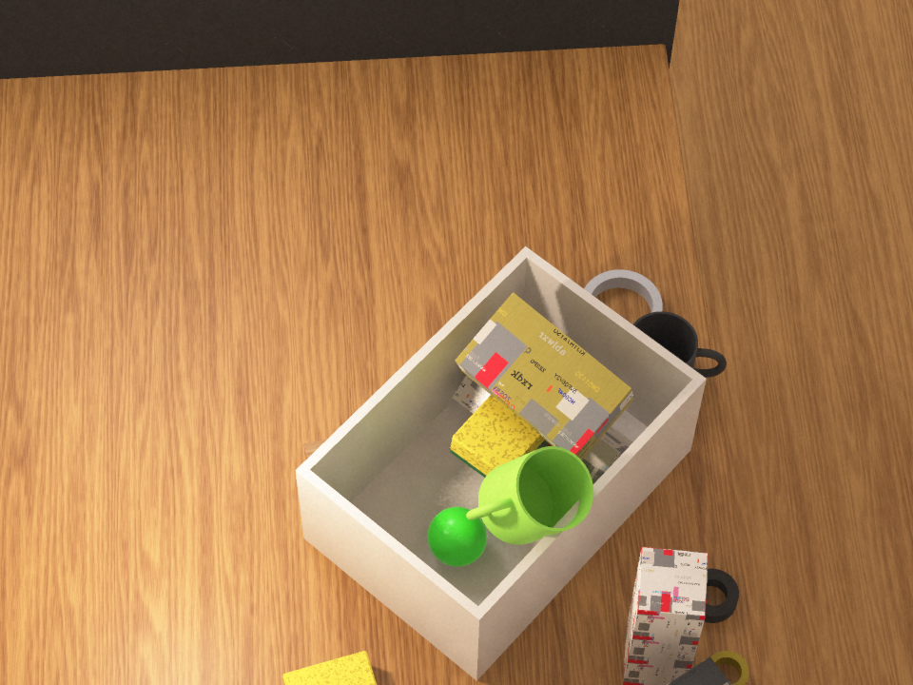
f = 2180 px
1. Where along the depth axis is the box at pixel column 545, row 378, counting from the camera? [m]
Close to 2.36 m.
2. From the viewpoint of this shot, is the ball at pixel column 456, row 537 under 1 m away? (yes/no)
No.
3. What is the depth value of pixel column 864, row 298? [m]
Pixel column 864, row 298 sits about 3.66 m away.
